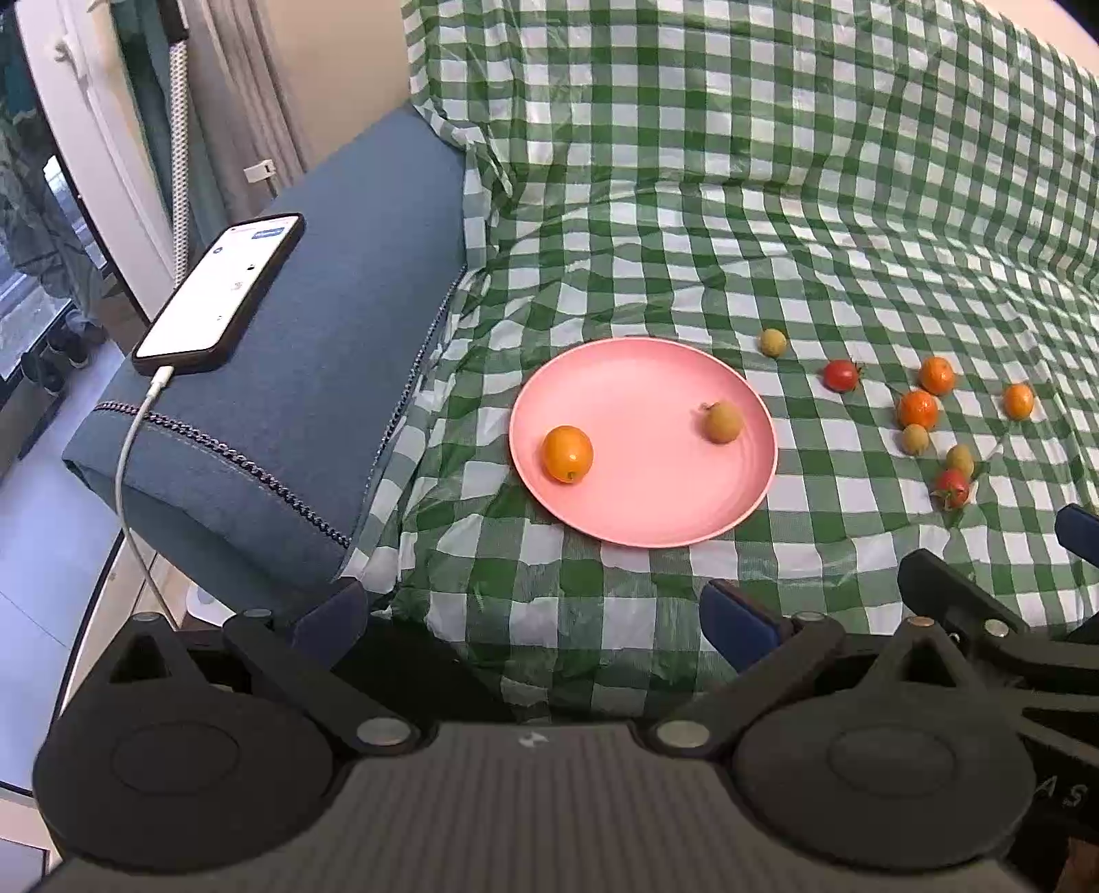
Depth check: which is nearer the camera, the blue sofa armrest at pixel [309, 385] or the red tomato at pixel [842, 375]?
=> blue sofa armrest
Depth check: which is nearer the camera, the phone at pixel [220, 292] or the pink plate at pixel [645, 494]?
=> phone
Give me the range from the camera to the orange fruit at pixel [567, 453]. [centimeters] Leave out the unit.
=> 35.6
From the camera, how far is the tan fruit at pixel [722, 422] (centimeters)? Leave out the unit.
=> 37.6
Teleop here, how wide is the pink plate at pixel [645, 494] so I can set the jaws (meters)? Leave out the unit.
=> 0.202
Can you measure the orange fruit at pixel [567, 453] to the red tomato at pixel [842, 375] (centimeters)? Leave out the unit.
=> 27.2
